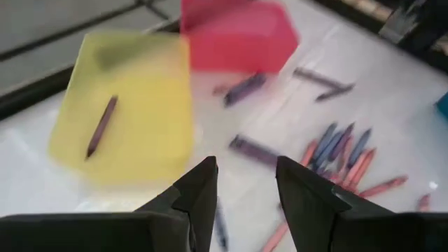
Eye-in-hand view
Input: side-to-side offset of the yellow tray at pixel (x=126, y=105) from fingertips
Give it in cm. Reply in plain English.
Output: The horizontal offset in the image from the tool tip to the yellow tray at pixel (x=126, y=105) is 15.0 cm left.
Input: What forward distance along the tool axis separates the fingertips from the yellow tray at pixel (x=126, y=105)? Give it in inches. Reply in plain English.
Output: Ignoring sideways offset, the yellow tray at pixel (x=126, y=105) is ahead of the fingertips along the approach axis by 8.3 in.
